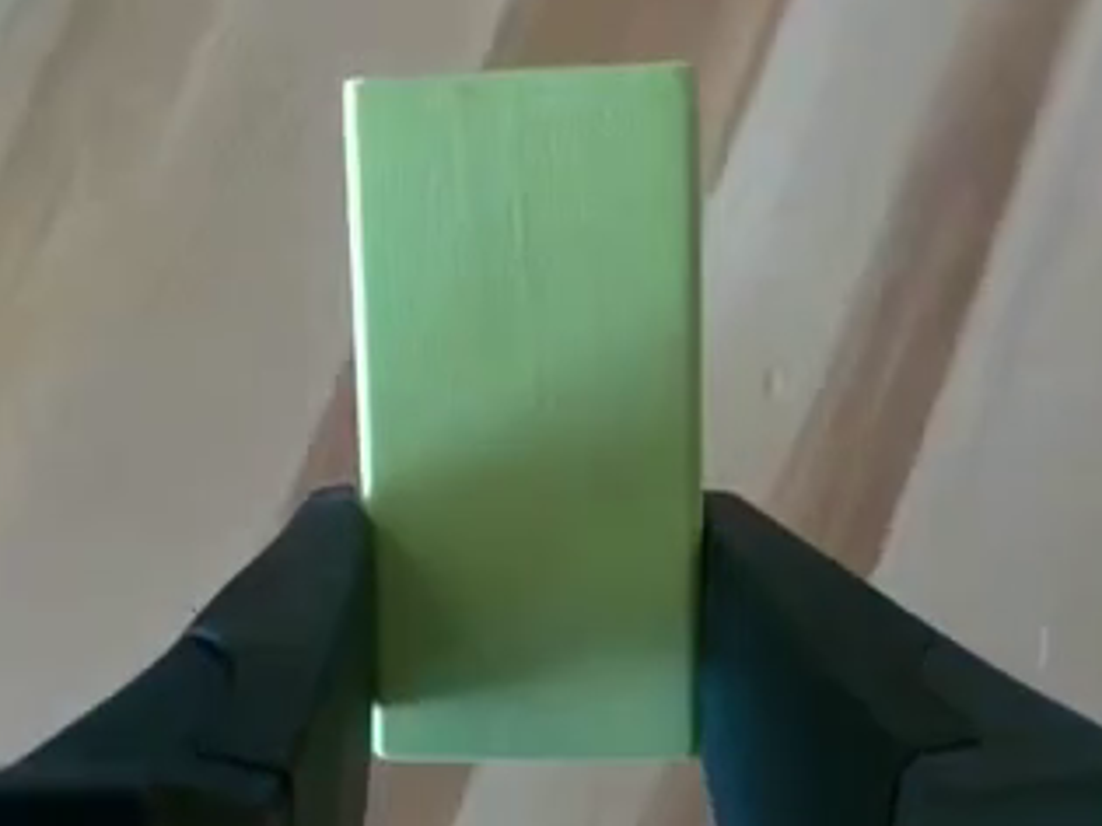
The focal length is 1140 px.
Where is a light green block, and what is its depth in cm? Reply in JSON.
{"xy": [526, 183], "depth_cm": 9.3}
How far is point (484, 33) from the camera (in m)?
0.19
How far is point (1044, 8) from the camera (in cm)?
18.5
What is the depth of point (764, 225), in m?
0.18
